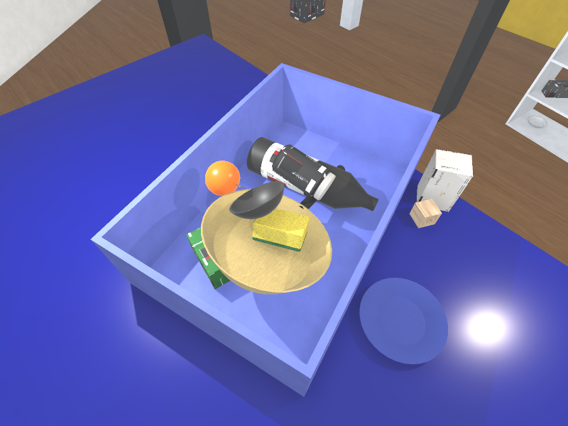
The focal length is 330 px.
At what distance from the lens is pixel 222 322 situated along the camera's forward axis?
45.7 centimetres

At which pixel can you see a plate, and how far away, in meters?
(403, 321), 0.624 meters

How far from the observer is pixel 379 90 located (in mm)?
2432

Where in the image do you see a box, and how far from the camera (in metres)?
(445, 178), 0.700 metres

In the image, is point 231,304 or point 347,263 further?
point 347,263

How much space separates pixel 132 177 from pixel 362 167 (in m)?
0.58

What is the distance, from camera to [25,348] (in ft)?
1.97

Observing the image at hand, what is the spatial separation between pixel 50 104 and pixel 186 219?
0.66m

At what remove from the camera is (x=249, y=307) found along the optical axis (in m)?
0.64

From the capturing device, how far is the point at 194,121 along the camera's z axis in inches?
38.10

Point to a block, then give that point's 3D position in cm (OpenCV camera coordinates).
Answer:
(425, 213), at (30.8, 0.1, 72.3)

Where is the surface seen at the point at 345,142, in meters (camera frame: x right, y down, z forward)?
(0.166, -0.191, 0.899)

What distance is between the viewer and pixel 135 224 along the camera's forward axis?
59.8cm

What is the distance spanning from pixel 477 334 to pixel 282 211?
1.397 ft

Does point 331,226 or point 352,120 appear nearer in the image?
point 331,226

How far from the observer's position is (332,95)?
0.81 metres

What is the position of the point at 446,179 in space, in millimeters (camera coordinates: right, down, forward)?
(344, -70, 702)

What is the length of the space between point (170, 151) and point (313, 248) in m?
0.50

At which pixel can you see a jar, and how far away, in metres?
[302,172], 0.654 metres

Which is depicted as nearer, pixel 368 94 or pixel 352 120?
pixel 368 94

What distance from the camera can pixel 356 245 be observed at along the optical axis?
0.72 metres
